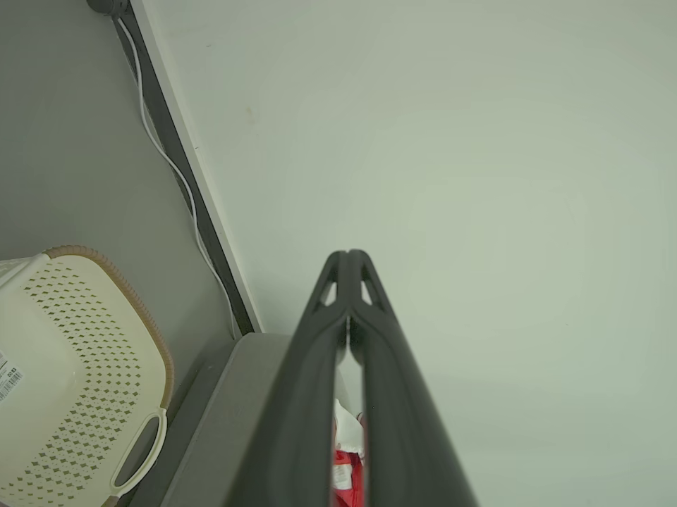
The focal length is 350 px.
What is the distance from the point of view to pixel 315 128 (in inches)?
22.64

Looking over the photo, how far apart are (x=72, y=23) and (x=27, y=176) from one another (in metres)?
0.241

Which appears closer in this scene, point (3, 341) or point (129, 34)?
point (3, 341)

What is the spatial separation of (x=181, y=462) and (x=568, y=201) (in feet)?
2.474

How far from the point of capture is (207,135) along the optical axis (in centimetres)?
60.9

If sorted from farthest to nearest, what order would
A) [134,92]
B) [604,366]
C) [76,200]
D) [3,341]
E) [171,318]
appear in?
[604,366], [171,318], [134,92], [76,200], [3,341]

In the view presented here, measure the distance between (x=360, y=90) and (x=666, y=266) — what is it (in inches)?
25.65

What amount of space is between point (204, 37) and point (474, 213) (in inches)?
21.26

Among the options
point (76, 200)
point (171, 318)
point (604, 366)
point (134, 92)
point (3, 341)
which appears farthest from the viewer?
point (604, 366)

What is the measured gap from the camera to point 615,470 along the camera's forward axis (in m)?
0.818

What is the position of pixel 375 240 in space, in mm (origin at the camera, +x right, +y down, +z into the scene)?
(77, -27, 718)

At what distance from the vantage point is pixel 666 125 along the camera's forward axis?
480 mm

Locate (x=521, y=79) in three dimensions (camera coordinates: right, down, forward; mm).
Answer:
(264, -252, 482)

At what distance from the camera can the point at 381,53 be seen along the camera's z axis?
0.486 meters

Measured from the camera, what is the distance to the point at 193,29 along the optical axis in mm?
493

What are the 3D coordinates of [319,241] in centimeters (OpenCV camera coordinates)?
(-4.1, -2.7, 74.1)

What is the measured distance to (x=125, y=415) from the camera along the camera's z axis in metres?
0.423

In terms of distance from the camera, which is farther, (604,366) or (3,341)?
(604,366)

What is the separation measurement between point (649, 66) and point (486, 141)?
22.4 cm

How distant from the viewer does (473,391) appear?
2.981 feet

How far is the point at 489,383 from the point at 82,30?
109.6 cm

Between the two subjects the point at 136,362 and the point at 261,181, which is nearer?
the point at 136,362

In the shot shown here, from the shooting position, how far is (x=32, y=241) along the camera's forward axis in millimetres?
415
